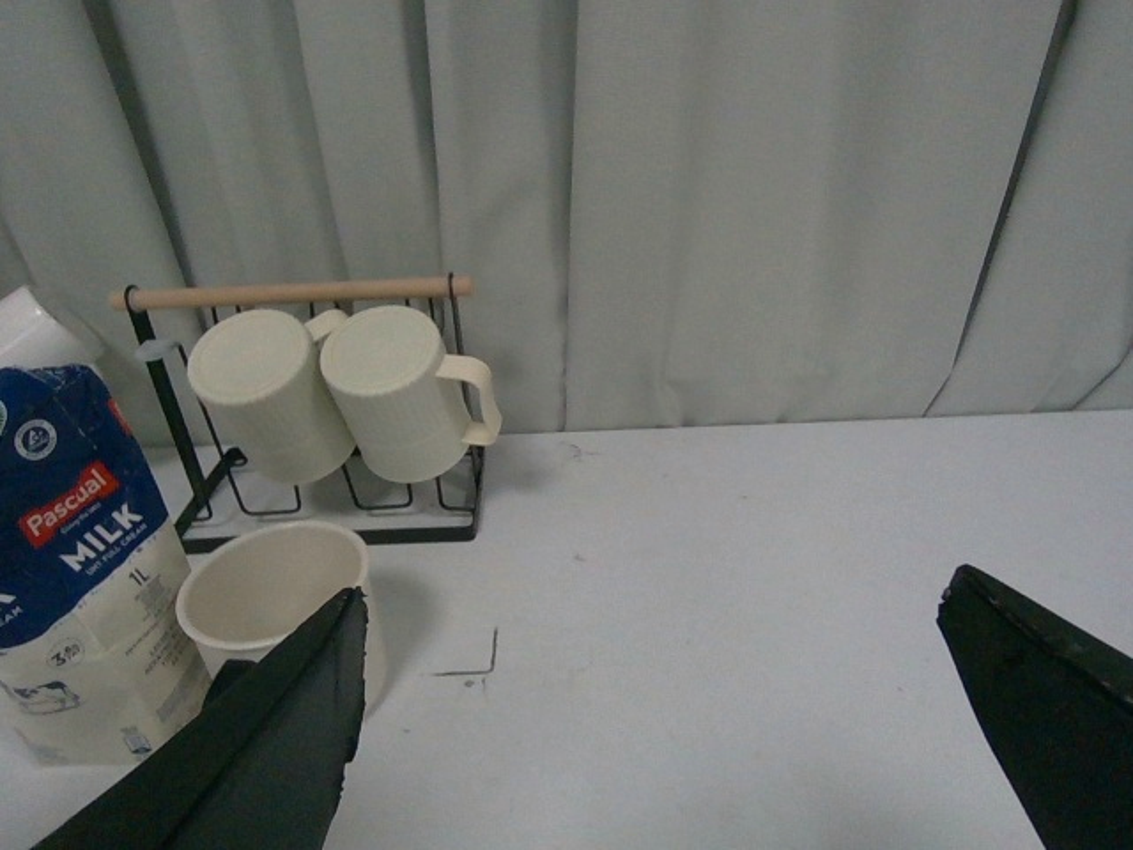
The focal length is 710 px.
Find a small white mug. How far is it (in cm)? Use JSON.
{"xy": [254, 367], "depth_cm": 41.9}
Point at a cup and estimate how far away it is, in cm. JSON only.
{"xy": [392, 376], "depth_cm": 41.6}
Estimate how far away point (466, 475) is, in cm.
57.5
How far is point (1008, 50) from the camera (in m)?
0.459
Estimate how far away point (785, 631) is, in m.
0.433
